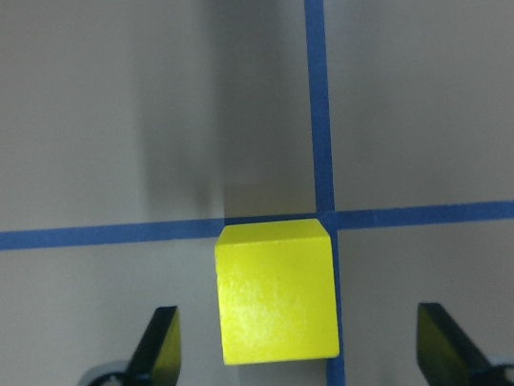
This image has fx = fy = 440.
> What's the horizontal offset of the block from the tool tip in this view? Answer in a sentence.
Compared with the fingertips, the block sits off to the side by 7 millimeters left.
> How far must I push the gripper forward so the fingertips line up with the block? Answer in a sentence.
The forward offset of the block from the gripper's fingertips along the tool axis is 27 millimeters.
